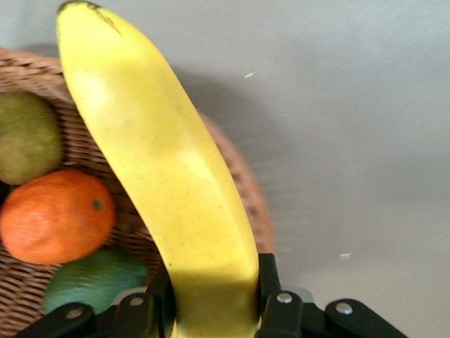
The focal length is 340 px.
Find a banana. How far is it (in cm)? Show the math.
Position in the image: (141, 118)
Opposite edges: (124, 189), (220, 155)
Span in the image = √((220 - 124)² + (189 - 155)²) = 102 px
Real span ≈ 3.5 cm
Depth = focal length · real span / span in the image = 340 · 3.5 / 102 = 11.7 cm
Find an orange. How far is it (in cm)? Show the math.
Position in the image: (56, 220)
Opposite edges: (41, 177), (71, 260)
Span in the image = √((71 - 41)² + (260 - 177)²) = 88 px
Real span ≈ 6.0 cm
Depth = focal length · real span / span in the image = 340 · 6.0 / 88 = 23.2 cm
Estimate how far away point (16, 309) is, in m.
0.268
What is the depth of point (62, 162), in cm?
24.8
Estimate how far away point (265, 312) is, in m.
0.108
